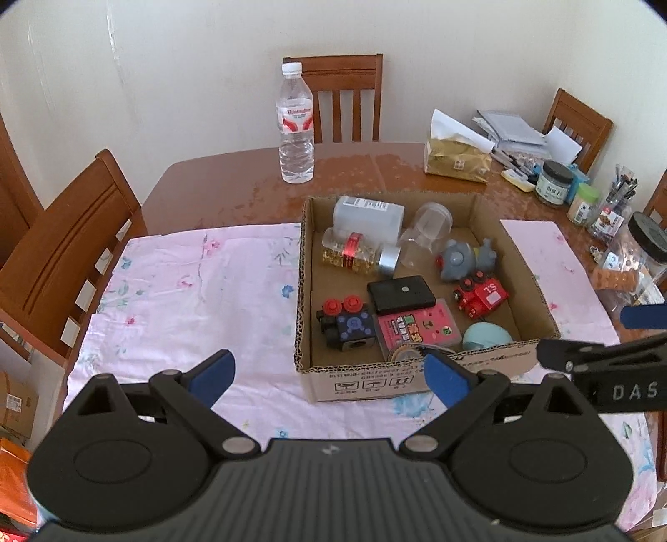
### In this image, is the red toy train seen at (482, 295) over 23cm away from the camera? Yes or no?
yes

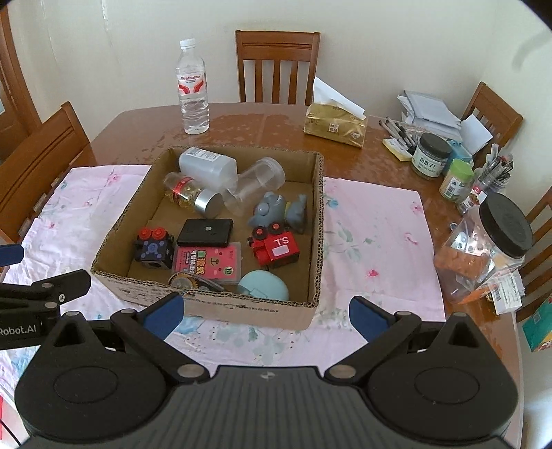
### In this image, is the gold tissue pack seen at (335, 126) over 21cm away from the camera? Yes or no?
yes

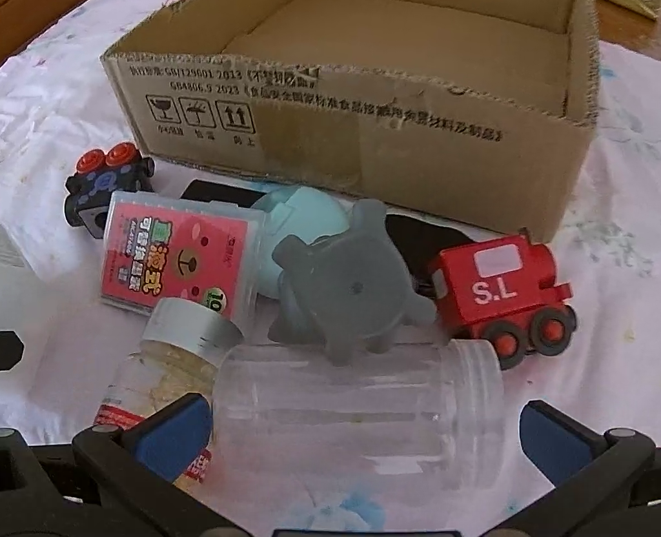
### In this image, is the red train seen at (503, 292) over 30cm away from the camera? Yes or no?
no

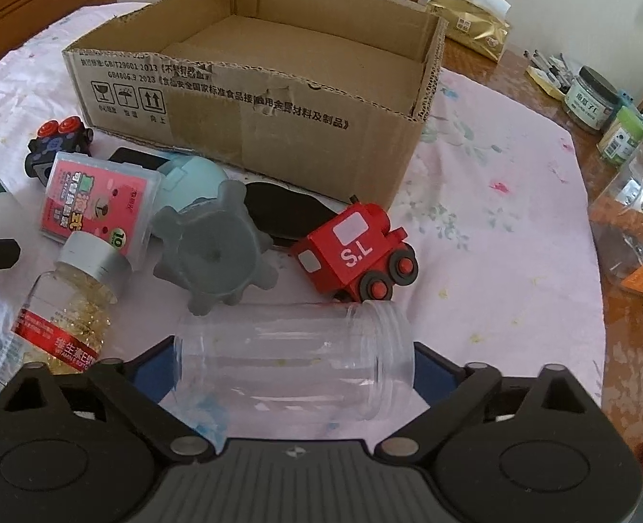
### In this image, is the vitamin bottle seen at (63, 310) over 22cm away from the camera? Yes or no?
no

